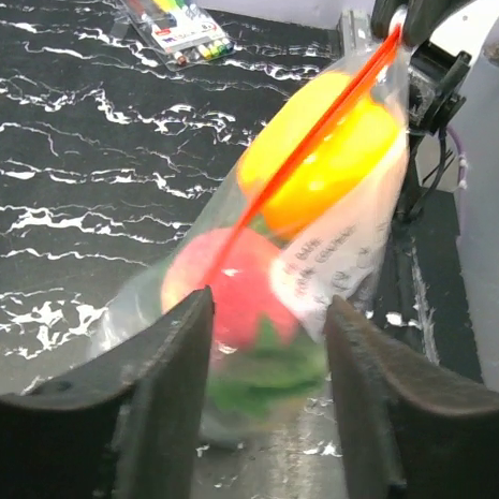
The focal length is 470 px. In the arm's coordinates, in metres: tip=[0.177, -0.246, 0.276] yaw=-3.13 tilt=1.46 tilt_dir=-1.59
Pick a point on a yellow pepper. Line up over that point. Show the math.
Yellow pepper: pixel (349, 155)
Going straight down, the gripper lands at: (198, 449)
Gap right in the picture ≈ 0.029 m
Gap up in the picture ≈ 0.061 m
Picture right, in the arm's axes = (cos(yaw), sin(yaw)) = (cos(-3.13), sin(-3.13)) = (-1.000, -0.012)
Picture up, in the arm's axes = (-sin(yaw), cos(yaw)) = (0.012, -1.000)
Move = gap right · picture right + gap up · picture up = 0.029 · (-1.000, -0.012) + 0.061 · (0.012, -1.000) = (-0.028, -0.061) m
Target = tip + move = (0.177, -0.246) + (-0.028, -0.061) = (0.149, -0.307) m
Distance to move = √((-0.028)² + (-0.061)²) = 0.067 m
Lined up already (within 0.02 m)? 0.067 ≥ 0.02, so no
